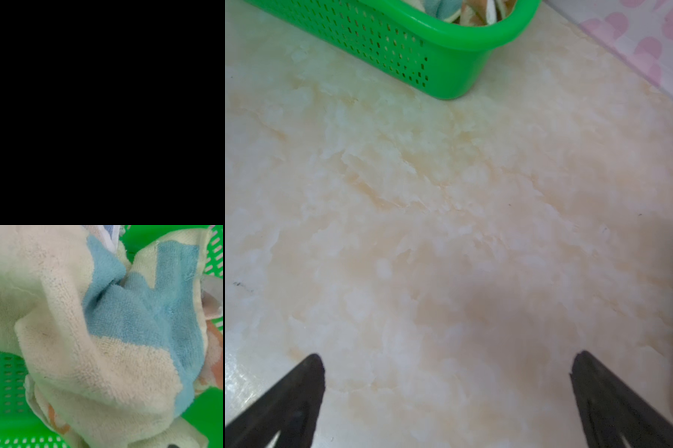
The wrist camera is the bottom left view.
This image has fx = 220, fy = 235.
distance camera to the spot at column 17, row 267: 107 millimetres
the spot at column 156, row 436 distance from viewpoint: 137 millimetres
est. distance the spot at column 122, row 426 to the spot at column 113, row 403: 15 millimetres
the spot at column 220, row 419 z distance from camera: 192 millimetres
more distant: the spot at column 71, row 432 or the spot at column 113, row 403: the spot at column 71, row 432
